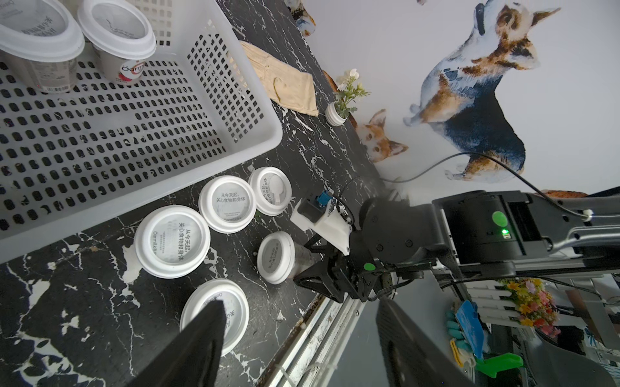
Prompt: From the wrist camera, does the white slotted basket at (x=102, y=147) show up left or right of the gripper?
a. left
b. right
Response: a

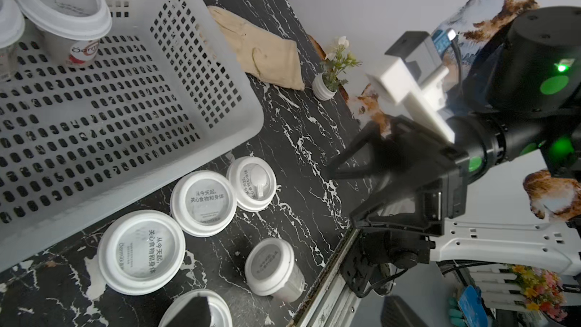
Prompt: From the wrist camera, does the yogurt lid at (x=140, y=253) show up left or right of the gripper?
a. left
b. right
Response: a

